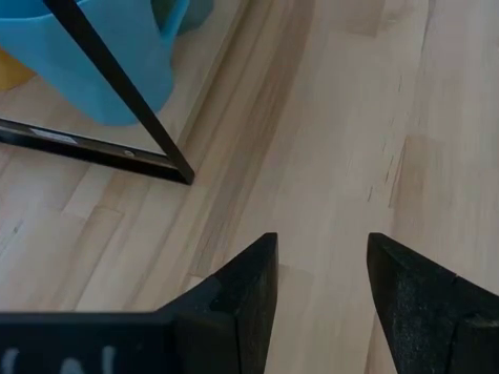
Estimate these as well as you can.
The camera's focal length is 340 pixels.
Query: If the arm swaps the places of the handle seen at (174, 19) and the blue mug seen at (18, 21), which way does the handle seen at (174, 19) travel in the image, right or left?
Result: left
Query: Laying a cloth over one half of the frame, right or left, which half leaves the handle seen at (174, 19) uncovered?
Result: right
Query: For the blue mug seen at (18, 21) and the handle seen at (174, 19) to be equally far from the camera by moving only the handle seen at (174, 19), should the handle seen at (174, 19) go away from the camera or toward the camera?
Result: toward the camera
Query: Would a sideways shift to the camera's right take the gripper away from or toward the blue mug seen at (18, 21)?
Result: away from
